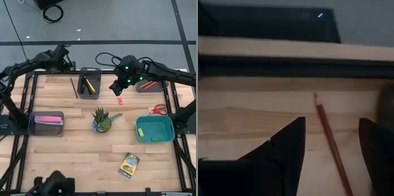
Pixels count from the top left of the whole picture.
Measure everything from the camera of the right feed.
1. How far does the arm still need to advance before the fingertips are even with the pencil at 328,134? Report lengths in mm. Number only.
94
